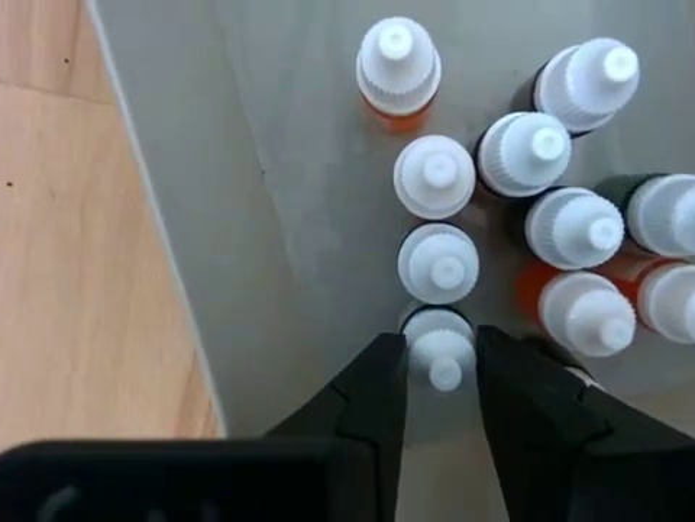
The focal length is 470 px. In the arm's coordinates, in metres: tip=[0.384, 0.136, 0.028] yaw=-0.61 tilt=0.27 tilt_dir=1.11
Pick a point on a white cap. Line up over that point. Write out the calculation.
White cap: pixel (575, 226)
Going straight down, the gripper lands at: (440, 343)
Offset right in the picture ~ 0.026 m
Offset up in the picture ~ 0.027 m
Picture right, in the arm's axes = (cos(yaw), sin(yaw)) = (cos(-0.61), sin(-0.61)) = (0.820, -0.573)
Picture up, in the arm's axes = (-sin(yaw), cos(yaw)) = (0.573, 0.820)
Move = offset right * picture right + offset up * picture up = 0.026 * (0.820, -0.573) + 0.027 * (0.573, 0.820) = (0.037, 0.007) m
New position = tip + move = (0.384, 0.136) + (0.037, 0.007) = (0.421, 0.143) m
Distance to move = sqrt(0.037**2 + 0.007**2) = 0.038 m
Lined up before moving (within 0.02 m)? 0.038 >= 0.02, so no
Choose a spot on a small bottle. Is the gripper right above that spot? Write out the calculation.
Small bottle: pixel (437, 258)
Going straight down, the gripper lands at: (440, 343)
Offset right in the picture ~ -0.002 m
Offset up in the picture ~ 0.020 m
Picture right, in the arm's axes = (cos(yaw), sin(yaw)) = (cos(-0.61), sin(-0.61)) = (0.820, -0.573)
Picture up, in the arm's axes = (-sin(yaw), cos(yaw)) = (0.573, 0.820)
Move = offset right * picture right + offset up * picture up = -0.002 * (0.820, -0.573) + 0.020 * (0.573, 0.820) = (0.010, 0.018) m
New position = tip + move = (0.384, 0.136) + (0.010, 0.018) = (0.394, 0.154) m
Distance to move = sqrt(0.010**2 + 0.018**2) = 0.021 m
Lined up (within 0.02 m)? 0.021 >= 0.02, so no
